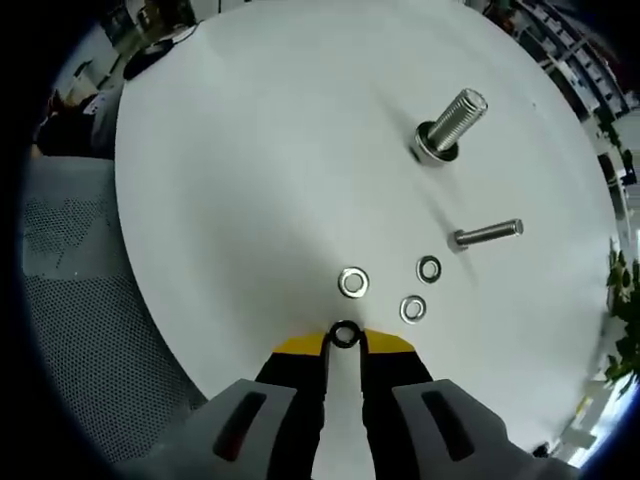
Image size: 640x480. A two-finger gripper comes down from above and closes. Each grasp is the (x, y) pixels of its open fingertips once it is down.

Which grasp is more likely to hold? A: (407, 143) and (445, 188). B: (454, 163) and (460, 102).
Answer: B

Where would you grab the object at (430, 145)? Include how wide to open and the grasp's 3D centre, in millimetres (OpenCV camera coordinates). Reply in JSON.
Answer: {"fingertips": [[414, 100], [484, 152]], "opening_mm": 58, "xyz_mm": [75, -73, 108]}

